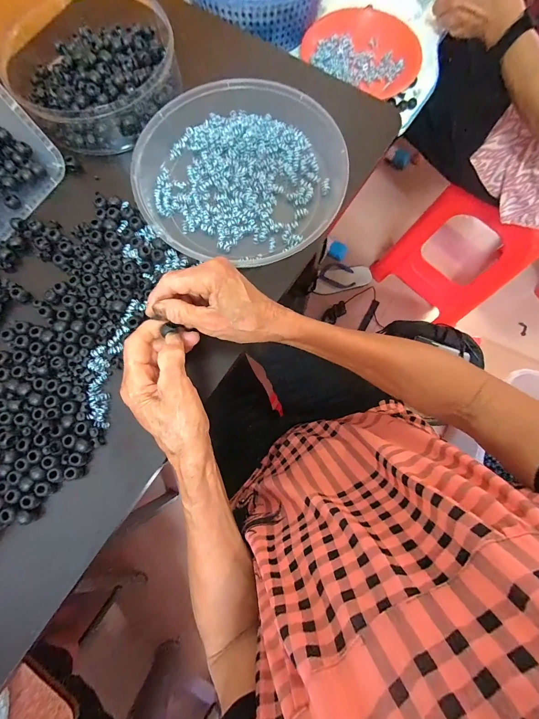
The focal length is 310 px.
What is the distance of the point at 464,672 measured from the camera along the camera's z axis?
0.142m

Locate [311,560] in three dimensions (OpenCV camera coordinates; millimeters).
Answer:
(33, 157, 242)

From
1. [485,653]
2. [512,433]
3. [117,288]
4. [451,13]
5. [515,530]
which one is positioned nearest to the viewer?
[485,653]

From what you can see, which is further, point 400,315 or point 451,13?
point 400,315

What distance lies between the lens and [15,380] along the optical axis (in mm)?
317

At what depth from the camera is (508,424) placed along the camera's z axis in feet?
0.888

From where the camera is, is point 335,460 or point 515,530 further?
point 335,460

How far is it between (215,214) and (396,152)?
1252 mm

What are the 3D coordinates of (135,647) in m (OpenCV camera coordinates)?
(-0.419, 0.901, 0.970)

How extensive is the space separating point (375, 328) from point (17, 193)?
100.3 cm

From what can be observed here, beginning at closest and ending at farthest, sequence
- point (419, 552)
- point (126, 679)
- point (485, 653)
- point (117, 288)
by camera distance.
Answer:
point (485, 653) → point (419, 552) → point (117, 288) → point (126, 679)

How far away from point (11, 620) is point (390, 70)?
0.974 meters

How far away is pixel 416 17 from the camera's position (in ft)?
1.847

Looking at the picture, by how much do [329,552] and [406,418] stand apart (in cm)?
23.7

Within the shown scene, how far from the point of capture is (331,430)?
1.310 feet

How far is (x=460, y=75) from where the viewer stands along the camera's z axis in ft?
1.878

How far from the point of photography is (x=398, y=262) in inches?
41.71

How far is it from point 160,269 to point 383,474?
12.32 inches

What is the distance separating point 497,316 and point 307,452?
46.94 inches

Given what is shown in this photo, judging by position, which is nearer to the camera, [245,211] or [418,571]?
[418,571]

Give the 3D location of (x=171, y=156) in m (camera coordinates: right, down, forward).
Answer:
(-0.118, -0.245, 0.374)

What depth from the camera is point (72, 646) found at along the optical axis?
815 millimetres

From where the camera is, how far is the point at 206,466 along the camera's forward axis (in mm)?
290
